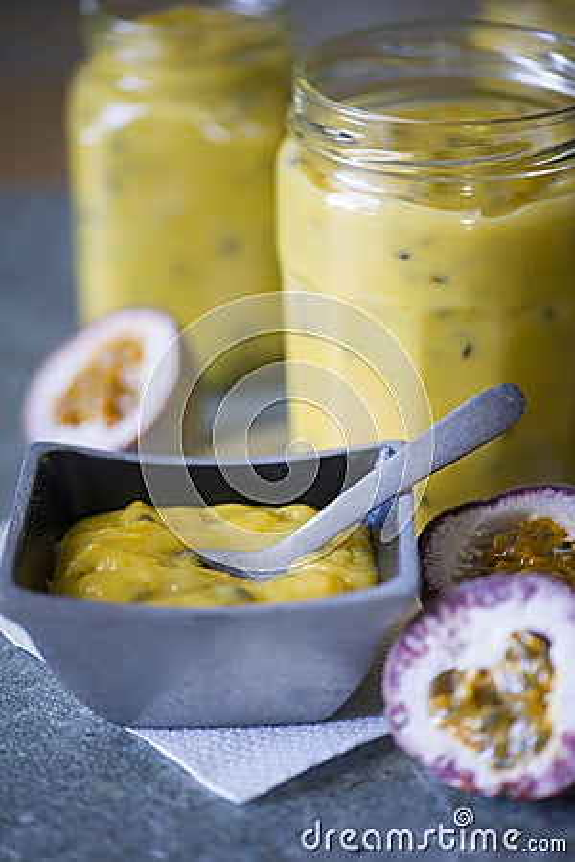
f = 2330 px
- I'm trying to figure out if the halved passion fruit at (x=108, y=384) or the curd swirl at (x=177, y=567) is closer to the camera. Which? Reply in plain English.
- When the halved passion fruit at (x=108, y=384) and the curd swirl at (x=177, y=567) are compared by distance to the camera, the closer is the curd swirl.
- Quick check: how far is the curd swirl at (x=177, y=567) from the halved passion fruit at (x=108, y=384) (centimetres)? Round it. Reply in plain English.
- The 3D distance between the curd swirl at (x=177, y=567) and the halved passion fruit at (x=108, y=384) comes to 15 cm.
- Report the depth value at the metal spoon. (in centimetres) Round it. Reply in plain English.
- Looking through the camera, the metal spoon is about 55 cm away.
- Give me the depth of pixel (x=91, y=282). (in centimetres) Round it. Reply in plain English.
- The distance from the camera to pixel (x=91, y=282) comes out to 75 cm.
